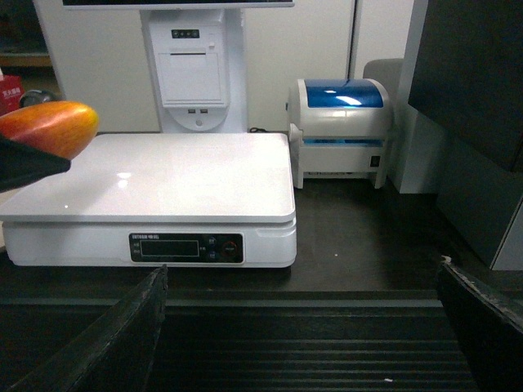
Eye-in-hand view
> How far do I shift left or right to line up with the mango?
Left 19.2 centimetres
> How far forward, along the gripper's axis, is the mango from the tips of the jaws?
19.9 centimetres
